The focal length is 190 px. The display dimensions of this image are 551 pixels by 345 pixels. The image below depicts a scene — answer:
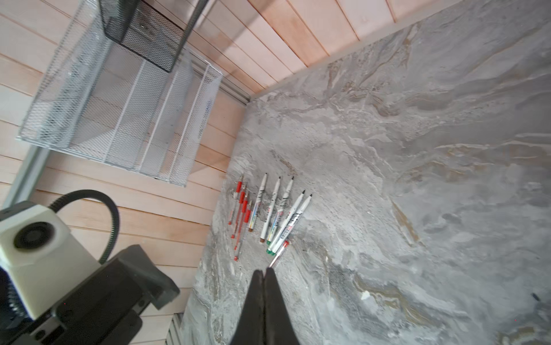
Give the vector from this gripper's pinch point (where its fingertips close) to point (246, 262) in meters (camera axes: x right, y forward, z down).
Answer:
(-0.034, 0.331, 0.142)

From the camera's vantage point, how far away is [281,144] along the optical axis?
1.504 feet

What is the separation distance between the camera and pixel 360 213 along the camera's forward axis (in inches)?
10.50

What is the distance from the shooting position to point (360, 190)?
276 millimetres

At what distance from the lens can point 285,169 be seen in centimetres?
41.6

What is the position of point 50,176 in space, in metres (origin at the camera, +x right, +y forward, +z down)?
(-0.505, 0.457, 0.016)

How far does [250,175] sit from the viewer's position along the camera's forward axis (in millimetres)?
523

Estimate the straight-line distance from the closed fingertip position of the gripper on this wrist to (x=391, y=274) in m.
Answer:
0.20

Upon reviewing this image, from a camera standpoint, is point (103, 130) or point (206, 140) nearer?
point (103, 130)

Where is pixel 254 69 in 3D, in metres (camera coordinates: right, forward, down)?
(-0.024, 0.582, -0.283)

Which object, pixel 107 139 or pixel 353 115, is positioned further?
pixel 107 139

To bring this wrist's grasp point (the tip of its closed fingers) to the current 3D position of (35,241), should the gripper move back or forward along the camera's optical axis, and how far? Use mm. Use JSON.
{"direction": "forward", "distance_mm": 54}

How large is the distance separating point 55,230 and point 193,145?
388 mm

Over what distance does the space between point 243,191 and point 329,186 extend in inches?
9.94

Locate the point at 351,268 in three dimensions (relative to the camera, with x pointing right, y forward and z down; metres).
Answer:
(0.119, 0.254, 0.123)

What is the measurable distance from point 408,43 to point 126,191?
0.70 m

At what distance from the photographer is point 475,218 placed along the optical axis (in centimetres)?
18.3

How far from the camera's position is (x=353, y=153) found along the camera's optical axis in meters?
0.30

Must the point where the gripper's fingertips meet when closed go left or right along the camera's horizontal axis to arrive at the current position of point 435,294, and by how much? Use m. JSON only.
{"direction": "right", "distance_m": 0.172}

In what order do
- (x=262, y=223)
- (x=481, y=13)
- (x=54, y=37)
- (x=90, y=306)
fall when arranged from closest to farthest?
(x=90, y=306), (x=481, y=13), (x=262, y=223), (x=54, y=37)

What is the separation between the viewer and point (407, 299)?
0.666 feet

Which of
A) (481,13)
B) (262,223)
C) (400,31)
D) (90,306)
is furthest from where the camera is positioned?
(262,223)

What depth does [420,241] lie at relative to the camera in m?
0.21

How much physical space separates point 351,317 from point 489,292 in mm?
133

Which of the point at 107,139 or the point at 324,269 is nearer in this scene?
the point at 324,269

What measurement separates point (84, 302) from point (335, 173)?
1.075 ft

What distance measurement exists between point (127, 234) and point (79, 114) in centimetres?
31.4
